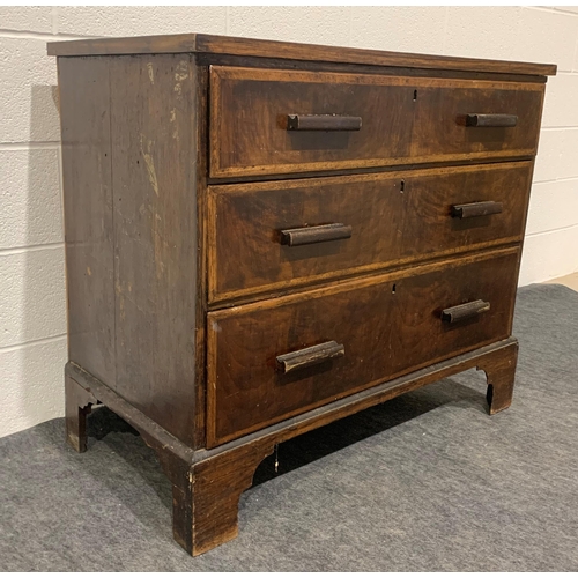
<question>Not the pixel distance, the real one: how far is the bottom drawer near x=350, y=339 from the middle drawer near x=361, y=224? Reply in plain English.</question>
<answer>They're about 0.9 feet apart.</answer>
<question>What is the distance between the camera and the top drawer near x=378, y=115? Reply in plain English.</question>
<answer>The top drawer near x=378, y=115 sits about 7.7 feet away.</answer>
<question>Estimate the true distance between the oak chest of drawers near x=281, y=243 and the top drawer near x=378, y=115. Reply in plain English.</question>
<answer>That's roughly 1.2 feet.</answer>
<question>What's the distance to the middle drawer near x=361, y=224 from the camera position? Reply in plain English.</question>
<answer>7.8 feet, roughly.</answer>
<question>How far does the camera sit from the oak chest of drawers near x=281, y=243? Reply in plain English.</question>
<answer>Roughly 7.3 feet.</answer>
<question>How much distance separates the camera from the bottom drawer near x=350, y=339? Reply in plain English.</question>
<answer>8.1 feet, roughly.</answer>
